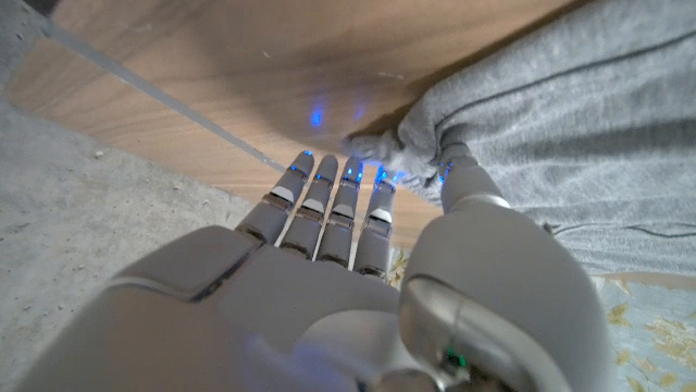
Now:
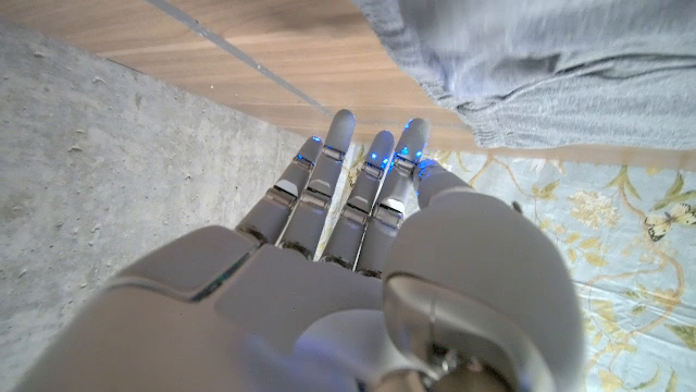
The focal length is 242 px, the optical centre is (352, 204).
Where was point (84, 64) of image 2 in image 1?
[202, 193]
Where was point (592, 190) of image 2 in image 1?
[673, 318]
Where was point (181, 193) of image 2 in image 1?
hidden
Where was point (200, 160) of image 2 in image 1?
hidden
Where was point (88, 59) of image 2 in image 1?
[206, 189]
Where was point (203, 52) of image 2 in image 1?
hidden
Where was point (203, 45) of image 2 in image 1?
hidden
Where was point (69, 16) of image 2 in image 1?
[212, 170]
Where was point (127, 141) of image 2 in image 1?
hidden
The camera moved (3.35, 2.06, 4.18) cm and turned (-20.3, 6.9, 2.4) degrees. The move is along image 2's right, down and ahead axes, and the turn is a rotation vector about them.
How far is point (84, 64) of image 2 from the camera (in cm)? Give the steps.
Match in image 1: (202, 193)
Lens distortion: small, but non-square pixels can throw off triangulation
Depth by eye ≈ 29.7 cm
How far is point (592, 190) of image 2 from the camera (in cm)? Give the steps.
Match in image 1: (673, 318)
Lens distortion: small, but non-square pixels can throw off triangulation
Depth by eye ≈ 52.4 cm
